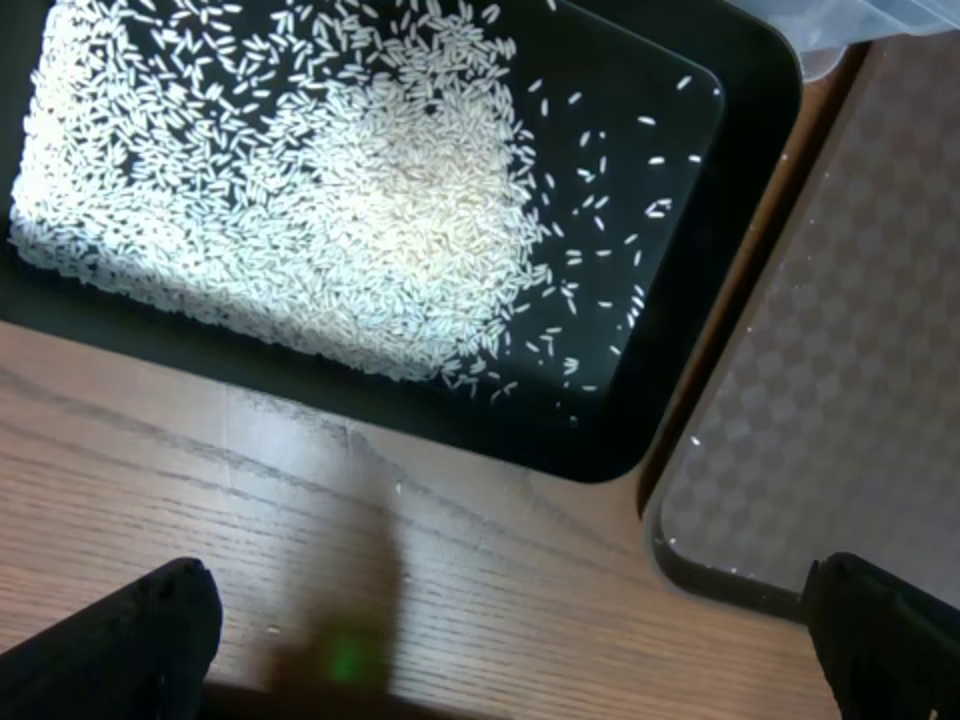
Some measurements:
Is the arm lined up on the black tray located at 609,49, give or take 4.6 cm?
nope
